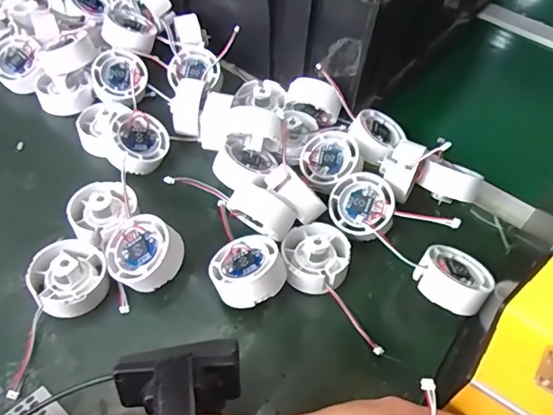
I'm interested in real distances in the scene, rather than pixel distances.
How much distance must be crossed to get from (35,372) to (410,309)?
0.905ft

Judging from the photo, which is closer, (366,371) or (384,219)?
(366,371)

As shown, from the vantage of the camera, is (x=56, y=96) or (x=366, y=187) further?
(x=56, y=96)

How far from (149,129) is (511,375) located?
35.1 cm

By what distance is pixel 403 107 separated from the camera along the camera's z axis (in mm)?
627

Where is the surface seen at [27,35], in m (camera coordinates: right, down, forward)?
(-0.265, -0.182, 0.517)

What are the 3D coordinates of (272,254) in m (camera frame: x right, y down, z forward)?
(-0.003, 0.035, 0.363)

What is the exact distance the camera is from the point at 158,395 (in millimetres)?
254

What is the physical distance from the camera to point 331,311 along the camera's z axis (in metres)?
0.379

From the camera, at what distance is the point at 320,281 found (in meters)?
0.376

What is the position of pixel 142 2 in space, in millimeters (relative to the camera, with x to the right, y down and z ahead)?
(-145, -222, 527)

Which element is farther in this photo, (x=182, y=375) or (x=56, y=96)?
(x=56, y=96)

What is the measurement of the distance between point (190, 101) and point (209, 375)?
0.948 ft

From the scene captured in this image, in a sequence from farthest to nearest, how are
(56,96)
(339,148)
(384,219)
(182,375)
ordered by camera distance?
(56,96)
(339,148)
(384,219)
(182,375)

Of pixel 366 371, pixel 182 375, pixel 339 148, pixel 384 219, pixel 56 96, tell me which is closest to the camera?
pixel 182 375

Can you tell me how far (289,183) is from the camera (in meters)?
0.395

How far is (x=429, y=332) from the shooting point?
0.370 metres

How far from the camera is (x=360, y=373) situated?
34.4 centimetres

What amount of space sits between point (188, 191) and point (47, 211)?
125 millimetres

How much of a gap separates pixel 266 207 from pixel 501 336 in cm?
20.1

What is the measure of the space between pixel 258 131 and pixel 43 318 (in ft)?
0.750

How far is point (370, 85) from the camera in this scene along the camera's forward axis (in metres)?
0.503

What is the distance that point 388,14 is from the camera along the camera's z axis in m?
0.424
